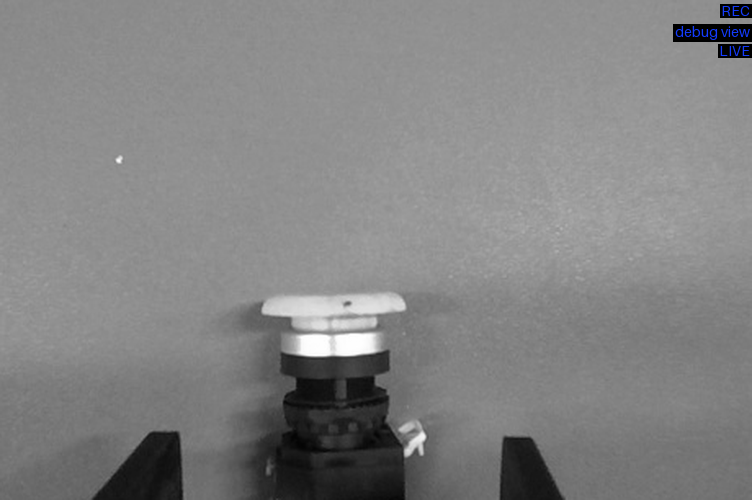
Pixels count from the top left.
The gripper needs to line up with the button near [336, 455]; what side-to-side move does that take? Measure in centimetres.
0.1 cm to the left.
